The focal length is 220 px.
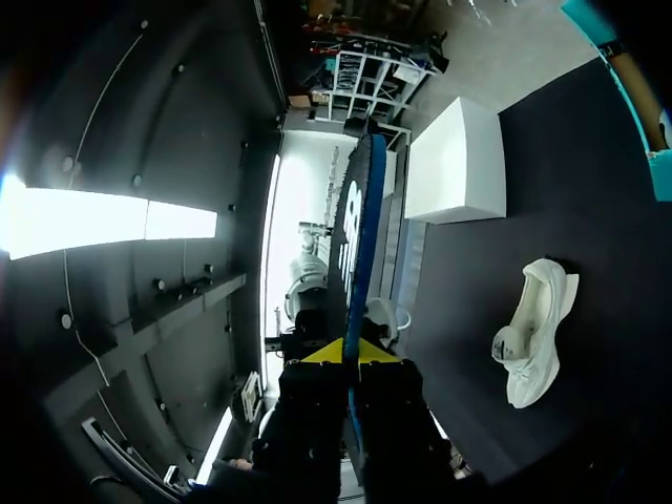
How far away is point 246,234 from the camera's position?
179.97 inches

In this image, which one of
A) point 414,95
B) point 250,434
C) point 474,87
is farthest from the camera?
point 250,434

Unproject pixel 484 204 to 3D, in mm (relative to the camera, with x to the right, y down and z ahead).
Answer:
(301, -123, 425)

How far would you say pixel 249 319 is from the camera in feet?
15.639

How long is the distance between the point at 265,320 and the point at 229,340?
1130 millimetres

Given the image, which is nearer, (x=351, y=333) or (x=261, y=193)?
(x=351, y=333)

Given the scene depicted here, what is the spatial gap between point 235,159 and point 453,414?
514.7 centimetres

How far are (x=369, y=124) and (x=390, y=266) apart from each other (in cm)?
281.6

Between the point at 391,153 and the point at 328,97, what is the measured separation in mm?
3306

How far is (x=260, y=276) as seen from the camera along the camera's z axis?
4.675 meters

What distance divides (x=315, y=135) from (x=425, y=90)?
277.4 centimetres

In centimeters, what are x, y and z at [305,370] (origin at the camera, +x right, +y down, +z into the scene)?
(-2.0, 4.7, 8.2)

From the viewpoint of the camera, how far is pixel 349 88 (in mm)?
2994

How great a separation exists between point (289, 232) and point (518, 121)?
4.701 meters

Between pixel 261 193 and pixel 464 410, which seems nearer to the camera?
pixel 464 410

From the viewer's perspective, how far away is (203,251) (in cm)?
329.9

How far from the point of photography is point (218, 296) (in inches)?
131.16

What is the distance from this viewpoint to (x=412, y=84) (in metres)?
2.711

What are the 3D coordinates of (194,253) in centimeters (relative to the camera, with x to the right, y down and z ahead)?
(-263.1, -8.2, 301.7)

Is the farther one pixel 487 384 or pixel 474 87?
pixel 474 87

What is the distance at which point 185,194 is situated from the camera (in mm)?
2482

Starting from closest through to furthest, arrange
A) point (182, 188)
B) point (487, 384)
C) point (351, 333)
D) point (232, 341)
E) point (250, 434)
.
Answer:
point (351, 333), point (487, 384), point (182, 188), point (250, 434), point (232, 341)

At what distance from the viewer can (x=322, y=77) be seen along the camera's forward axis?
2.640 metres
